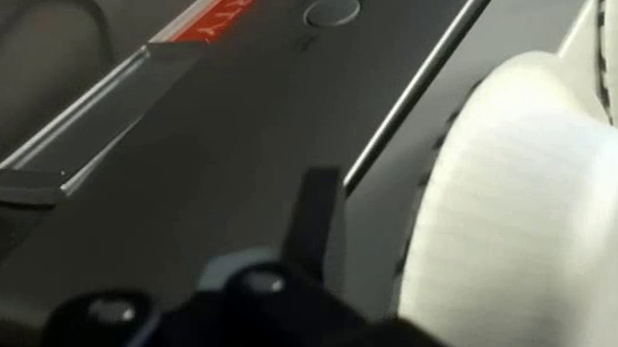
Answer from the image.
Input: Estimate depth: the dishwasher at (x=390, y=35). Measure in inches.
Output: The depth is 12 in.
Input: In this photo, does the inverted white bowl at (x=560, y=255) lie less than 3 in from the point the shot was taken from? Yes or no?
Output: No.
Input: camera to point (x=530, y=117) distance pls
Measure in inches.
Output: 8 in from the camera.
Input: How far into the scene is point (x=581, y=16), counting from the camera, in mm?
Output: Looks like 270 mm.
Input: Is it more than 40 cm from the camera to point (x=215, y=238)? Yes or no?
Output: No.
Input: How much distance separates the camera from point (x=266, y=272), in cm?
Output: 12 cm.
